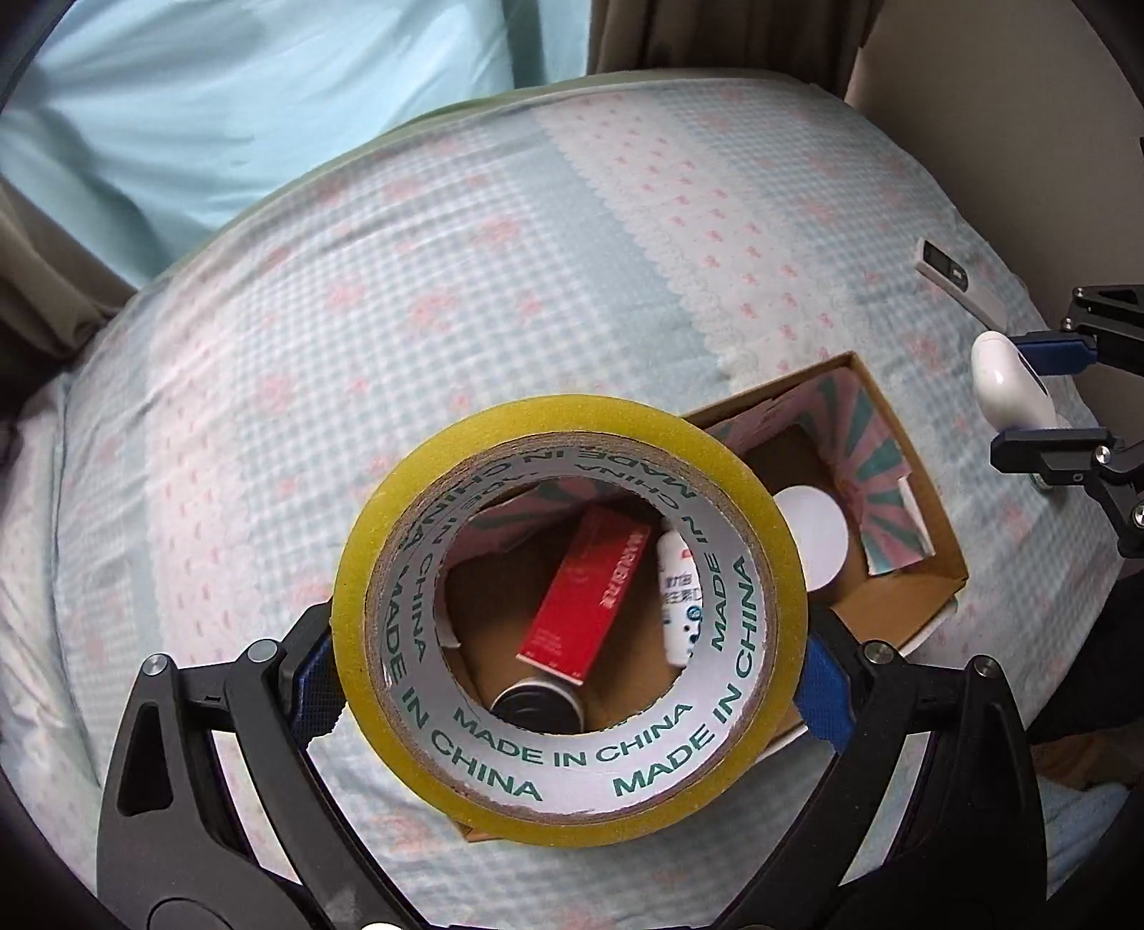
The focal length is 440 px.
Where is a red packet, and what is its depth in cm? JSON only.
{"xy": [562, 644], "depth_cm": 24.0}
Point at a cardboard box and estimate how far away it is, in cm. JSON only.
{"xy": [494, 595], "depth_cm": 28.9}
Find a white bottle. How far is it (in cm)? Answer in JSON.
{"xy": [681, 595], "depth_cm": 25.2}
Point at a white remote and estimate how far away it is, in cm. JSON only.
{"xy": [931, 260], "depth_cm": 37.5}
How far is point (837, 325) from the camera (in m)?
0.362
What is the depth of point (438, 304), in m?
0.385
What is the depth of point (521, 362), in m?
0.358
